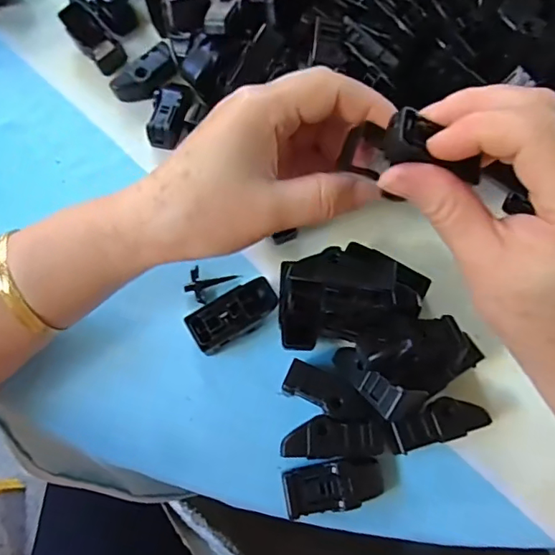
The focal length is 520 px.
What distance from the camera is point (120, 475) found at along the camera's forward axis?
1.114 ft

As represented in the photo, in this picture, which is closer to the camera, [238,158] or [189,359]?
[238,158]

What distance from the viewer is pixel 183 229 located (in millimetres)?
215

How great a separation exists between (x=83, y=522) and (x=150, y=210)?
438mm

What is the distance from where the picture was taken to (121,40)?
35.9 centimetres

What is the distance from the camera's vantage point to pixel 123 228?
8.65 inches

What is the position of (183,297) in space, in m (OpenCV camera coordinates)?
(-0.053, 0.011, 0.296)

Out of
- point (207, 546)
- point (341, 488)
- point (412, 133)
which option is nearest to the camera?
point (412, 133)

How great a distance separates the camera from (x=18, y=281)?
0.233 metres

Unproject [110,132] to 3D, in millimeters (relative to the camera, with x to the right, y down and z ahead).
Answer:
(-108, -94, 339)

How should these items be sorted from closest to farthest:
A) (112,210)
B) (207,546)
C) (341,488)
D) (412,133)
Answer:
1. (412,133)
2. (112,210)
3. (341,488)
4. (207,546)

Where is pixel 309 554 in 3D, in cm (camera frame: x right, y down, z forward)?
(3.4, 29.2, 55.2)

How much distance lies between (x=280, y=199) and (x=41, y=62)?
0.250m

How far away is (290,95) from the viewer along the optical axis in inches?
8.42

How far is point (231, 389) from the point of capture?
0.924 feet

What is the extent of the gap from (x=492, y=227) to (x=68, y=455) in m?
0.280

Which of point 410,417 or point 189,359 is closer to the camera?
point 410,417

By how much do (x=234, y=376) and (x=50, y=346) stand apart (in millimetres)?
101

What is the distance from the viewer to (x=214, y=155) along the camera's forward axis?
212mm

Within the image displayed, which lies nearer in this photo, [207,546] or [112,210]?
[112,210]

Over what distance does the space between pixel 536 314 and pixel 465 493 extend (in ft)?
0.401

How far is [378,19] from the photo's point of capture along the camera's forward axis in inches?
12.10

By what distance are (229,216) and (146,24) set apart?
235 millimetres
